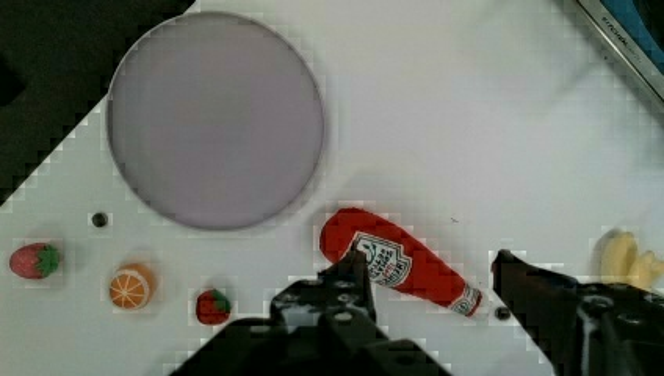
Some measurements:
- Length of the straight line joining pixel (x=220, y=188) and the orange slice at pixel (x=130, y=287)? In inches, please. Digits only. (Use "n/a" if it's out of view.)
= 5.7
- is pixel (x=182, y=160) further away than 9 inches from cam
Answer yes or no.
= yes
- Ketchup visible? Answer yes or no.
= yes
